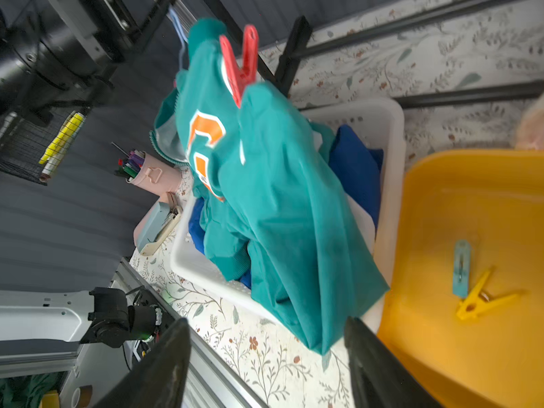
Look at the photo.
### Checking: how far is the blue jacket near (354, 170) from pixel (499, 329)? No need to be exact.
0.20 m

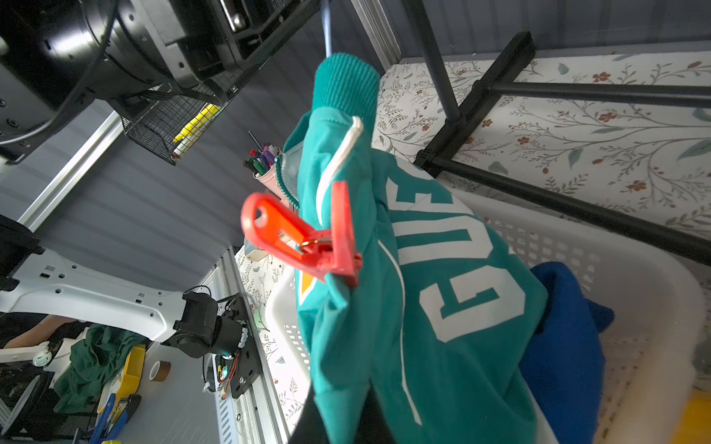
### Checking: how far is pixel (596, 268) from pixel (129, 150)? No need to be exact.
0.78 m

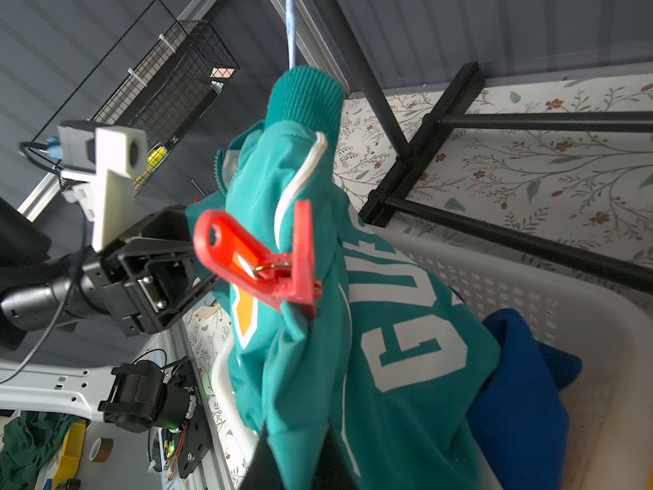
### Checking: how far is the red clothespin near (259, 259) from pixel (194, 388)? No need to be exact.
0.55 m

